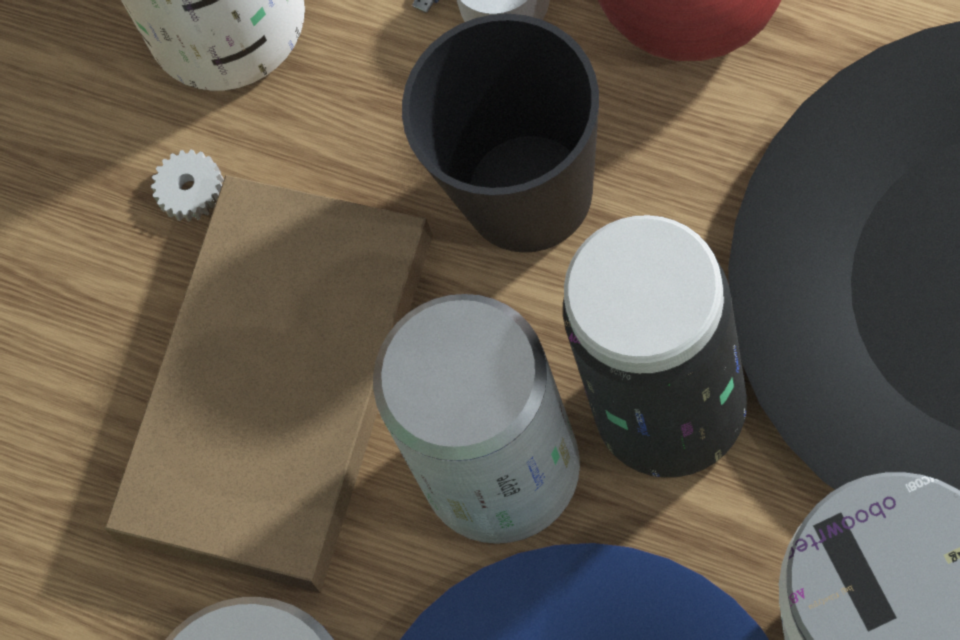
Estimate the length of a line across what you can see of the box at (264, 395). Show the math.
Physical span ≈ 16.5 cm
Opposite edges: (211, 565), (326, 197)
Span in pixels = √((326 − 211)² + (565 − 197)²) = 386 px
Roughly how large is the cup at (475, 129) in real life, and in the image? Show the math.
Physical span ≈ 7.8 cm
Opposite edges: (403, 125), (596, 138)
Span in pixels = √((596 − 403)² + (138 − 125)²) = 193 px
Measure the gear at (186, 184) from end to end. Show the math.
Physical span ≈ 2.9 cm
Opposite edges: (157, 174), (217, 196)
Span in pixels = √((217 − 157)² + (196 − 174)²) = 64 px
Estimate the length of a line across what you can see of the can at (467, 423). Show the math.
Physical span ≈ 6.4 cm
Opposite edges: (401, 452), (556, 386)
Span in pixels = √((556 − 401)² + (452 − 386)²) = 168 px
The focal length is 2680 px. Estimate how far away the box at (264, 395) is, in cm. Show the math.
Depth = focal length × physical span / span in pixels = 2680 × 16.5 / 386 = 114.6 cm
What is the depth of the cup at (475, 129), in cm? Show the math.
Depth = focal length × physical span / span in pixels = 2680 × 7.8 / 193 = 108.3 cm
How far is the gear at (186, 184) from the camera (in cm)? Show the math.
Depth = focal length × physical span / span in pixels = 2680 × 2.9 / 64 = 121.4 cm
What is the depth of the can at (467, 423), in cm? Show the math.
Depth = focal length × physical span / span in pixels = 2680 × 6.4 / 168 = 102.1 cm
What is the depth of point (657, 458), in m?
1.073
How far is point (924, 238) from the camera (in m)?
1.119
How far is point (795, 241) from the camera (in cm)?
111.9
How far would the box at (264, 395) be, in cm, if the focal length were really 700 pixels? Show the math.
Depth = focal length × physical span / span in pixels = 700 × 16.5 / 386 = 29.9 cm
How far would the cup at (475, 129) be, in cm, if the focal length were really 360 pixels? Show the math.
Depth = focal length × physical span / span in pixels = 360 × 7.8 / 193 = 14.5 cm
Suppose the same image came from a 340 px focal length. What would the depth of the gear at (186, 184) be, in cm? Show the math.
Depth = focal length × physical span / span in pixels = 340 × 2.9 / 64 = 15.4 cm
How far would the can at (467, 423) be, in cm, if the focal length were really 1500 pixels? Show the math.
Depth = focal length × physical span / span in pixels = 1500 × 6.4 / 168 = 57.1 cm
